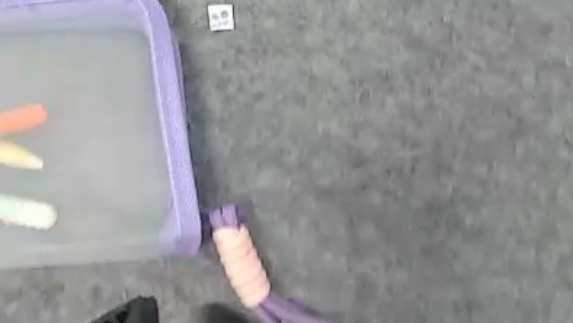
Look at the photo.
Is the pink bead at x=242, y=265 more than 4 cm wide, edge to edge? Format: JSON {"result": false}
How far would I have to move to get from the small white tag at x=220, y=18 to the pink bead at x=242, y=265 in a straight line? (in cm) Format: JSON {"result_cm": 12.7}
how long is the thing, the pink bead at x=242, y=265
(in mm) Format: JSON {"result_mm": 38}
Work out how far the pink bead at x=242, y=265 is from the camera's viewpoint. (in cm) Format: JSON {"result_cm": 29.4}
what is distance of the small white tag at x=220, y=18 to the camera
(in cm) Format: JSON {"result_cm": 33.0}
